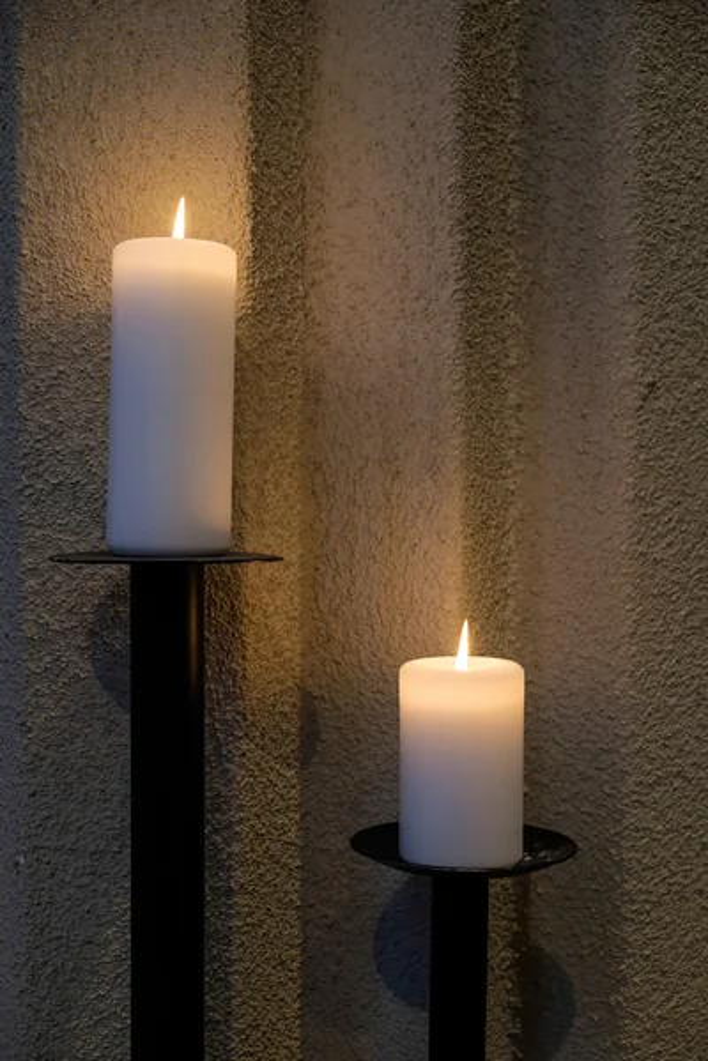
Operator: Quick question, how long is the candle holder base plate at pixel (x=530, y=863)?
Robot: About 144 millimetres.
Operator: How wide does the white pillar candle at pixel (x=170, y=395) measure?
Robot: Looks like 76 millimetres.
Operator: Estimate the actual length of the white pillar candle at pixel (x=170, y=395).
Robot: That's around 218 millimetres.
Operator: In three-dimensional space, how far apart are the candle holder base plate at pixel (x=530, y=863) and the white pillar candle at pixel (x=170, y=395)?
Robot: Just about 371 millimetres.
